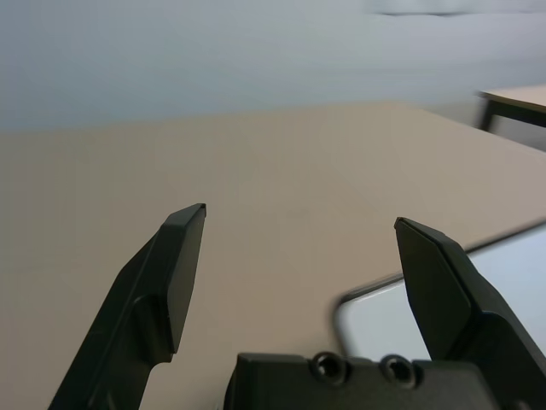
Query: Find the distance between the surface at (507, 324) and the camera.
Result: ~75mm
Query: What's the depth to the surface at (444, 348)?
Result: ~89mm
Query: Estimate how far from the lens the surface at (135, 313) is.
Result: ~74mm
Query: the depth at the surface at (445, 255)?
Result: ~94mm
